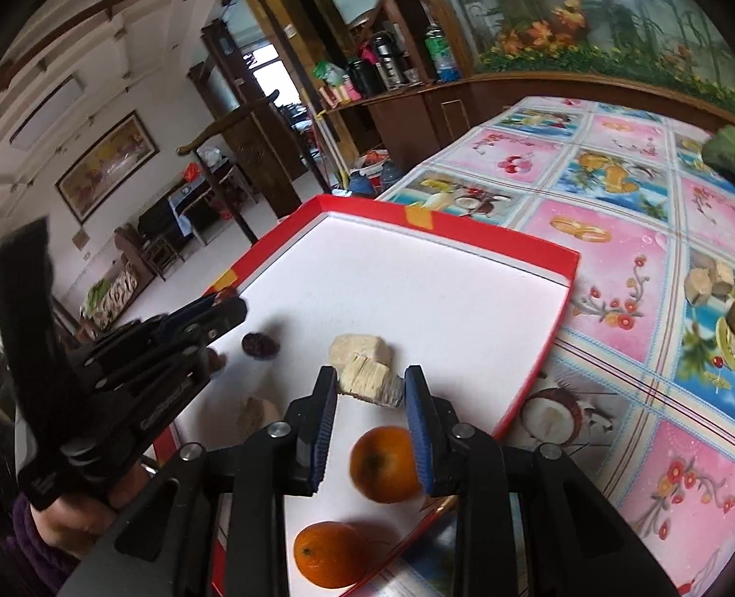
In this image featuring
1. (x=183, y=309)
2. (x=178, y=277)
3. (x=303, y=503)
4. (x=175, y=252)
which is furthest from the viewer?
(x=175, y=252)

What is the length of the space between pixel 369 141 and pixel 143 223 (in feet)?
11.670

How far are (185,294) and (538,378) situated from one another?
9.697 feet

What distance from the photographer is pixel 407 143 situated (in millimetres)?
1457

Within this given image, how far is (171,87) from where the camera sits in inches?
118.91

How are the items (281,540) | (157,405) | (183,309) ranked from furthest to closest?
1. (183,309)
2. (157,405)
3. (281,540)

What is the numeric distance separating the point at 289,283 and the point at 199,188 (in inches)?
143.38

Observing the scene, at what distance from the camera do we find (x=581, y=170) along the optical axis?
23.3cm

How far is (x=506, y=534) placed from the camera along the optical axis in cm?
4.1

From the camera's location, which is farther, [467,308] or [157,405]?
[467,308]

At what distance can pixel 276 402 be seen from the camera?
0.174 metres

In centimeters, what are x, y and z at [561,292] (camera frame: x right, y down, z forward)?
(11.7, -0.4, 15.2)

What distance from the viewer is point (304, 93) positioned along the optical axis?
66.65 inches

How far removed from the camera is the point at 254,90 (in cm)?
267.3

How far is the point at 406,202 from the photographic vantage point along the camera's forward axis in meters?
0.289

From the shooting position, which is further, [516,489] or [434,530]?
[434,530]

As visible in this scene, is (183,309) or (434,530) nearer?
(434,530)

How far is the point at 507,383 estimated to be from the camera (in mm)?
133

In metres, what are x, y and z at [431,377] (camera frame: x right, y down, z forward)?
(0.034, 0.042, 0.152)

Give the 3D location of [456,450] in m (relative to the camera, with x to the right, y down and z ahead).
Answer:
(0.026, 0.044, 0.075)

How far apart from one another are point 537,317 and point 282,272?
0.221 meters

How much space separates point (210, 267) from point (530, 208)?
2.943m

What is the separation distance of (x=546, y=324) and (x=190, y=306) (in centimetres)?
22.2
